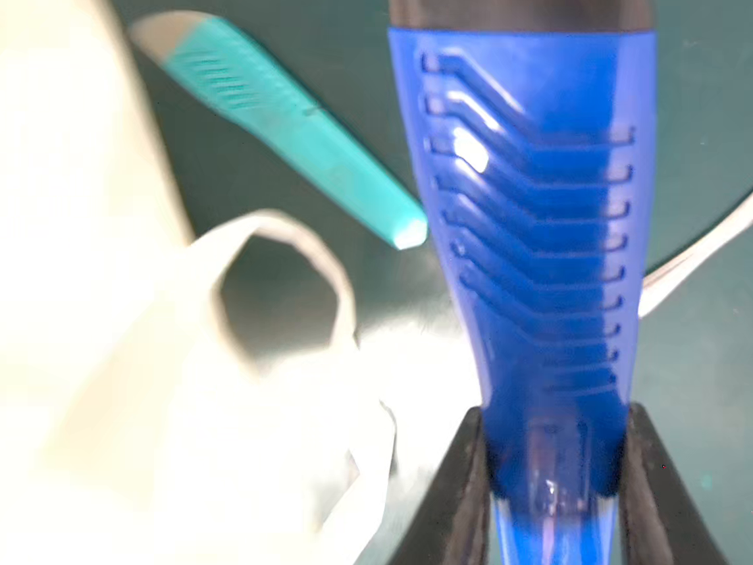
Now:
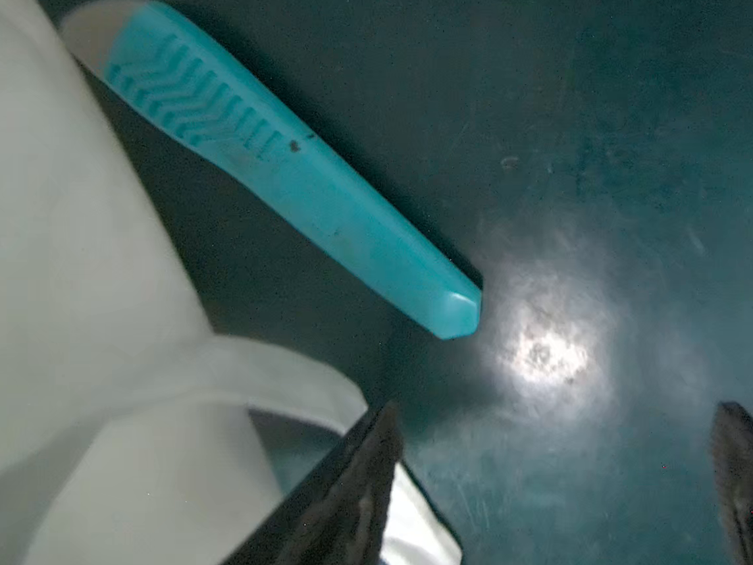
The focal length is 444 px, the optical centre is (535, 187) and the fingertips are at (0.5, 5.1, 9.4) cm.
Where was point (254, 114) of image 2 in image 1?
[281, 91]
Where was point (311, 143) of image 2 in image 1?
[317, 112]
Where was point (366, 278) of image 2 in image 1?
[351, 205]
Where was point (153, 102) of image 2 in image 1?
[208, 79]
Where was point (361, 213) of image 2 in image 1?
[349, 159]
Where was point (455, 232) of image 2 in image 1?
[410, 177]
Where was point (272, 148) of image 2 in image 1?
[292, 114]
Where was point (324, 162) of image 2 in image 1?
[326, 125]
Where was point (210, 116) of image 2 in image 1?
[251, 90]
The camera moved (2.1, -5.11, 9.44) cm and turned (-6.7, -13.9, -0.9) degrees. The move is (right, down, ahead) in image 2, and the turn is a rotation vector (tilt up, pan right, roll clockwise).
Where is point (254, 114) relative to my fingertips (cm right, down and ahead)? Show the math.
Match in image 1: (281, 91)
Lens distortion: small
Without the rotation = (281, 91) rotated by (6.7, 13.9, 0.9) degrees = (405, 44)
Disparity in x = 405 - 254 = 151 px
Pixels from centre = 405 - 535 = -130 px
Depth = (focal length * move right - pixels from centre * move ahead) / disparity = (444 * 2.1 - (-130) * 9.44) / 151 = (932.4 - (-1227.2)) / 151 = 2159.6 / 151 = 14.3 cm
Right of the camera ~ -9.1 cm
Down from the camera ~ -2.2 cm
Offset = (right, down, depth) - fingertips = (-9.1, -2.2, 14.3) - (0.5, 5.1, 9.4) = (-9.6, -7.3, 4.9) cm
If I closed now, would that point be between the fingertips? no
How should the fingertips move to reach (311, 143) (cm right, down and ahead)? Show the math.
Match in image 1: (317, 112)
Lens distortion: small
Without the rotation = (317, 112) rotated by (6.7, 13.9, 0.9) degrees = (436, 63)
Disparity in x = 436 - 311 = 125 px
Pixels from centre = 436 - 535 = -99 px
Depth = (focal length * move right - pixels from centre * move ahead) / disparity = (444 * 2.1 - (-99) * 9.44) / 125 = (932.4 - (-934.56)) / 125 = 1866.96 / 125 = 14.9 cm
Right of the camera = (x - centre x) * depth / focal length = (311 - 535) * 14.9 / 444 = -7.5 cm
Down from the camera = (y - centre y) * depth / focal length = (143 - 187) * 14.9 / 444 = -1.5 cm
Offset = (right, down, depth) - fingertips = (-7.5, -1.5, 14.9) - (0.5, 5.1, 9.4) = (-8.0, -6.6, 5.5) cm
If I closed now, would that point be between the fingertips? no
